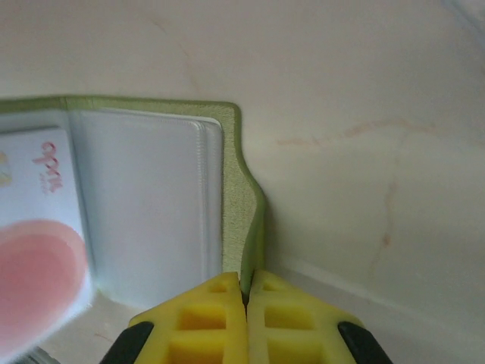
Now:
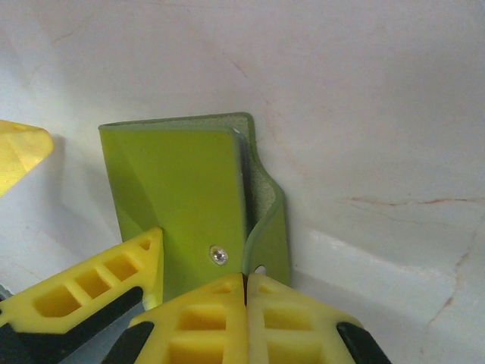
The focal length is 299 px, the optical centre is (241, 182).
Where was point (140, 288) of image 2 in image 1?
moved
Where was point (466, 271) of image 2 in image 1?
[399, 202]
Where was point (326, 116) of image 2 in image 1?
[242, 56]
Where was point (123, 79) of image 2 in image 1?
[60, 57]
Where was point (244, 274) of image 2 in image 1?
on the gripper
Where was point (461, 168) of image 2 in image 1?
[375, 87]
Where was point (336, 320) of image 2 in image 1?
on the gripper
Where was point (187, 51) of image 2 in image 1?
[112, 16]
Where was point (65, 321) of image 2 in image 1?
out of view
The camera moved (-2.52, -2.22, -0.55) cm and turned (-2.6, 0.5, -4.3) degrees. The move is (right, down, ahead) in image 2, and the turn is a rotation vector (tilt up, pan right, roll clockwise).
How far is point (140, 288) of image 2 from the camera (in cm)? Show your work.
Same point in image 1: it moved, so can't triangulate
Estimated depth ~ 10.2 cm
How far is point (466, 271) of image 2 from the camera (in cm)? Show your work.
Same point in image 1: (399, 202)
Lens distortion: small
Without the rotation = (399, 202) rotated by (2.6, -0.5, 4.3) degrees = (394, 200)
Disparity in x = 394 - 466 = -72 px
Pixels from centre = 394 - 241 = 153 px
Depth = (focal length * move right - pixels from centre * move ahead) / disparity = (299 * (-2.52) - 153 * (-0.55)) / (-72) = (-753.48 - (-84.15)) / (-72) = -669.33 / (-72) = 9.3 cm
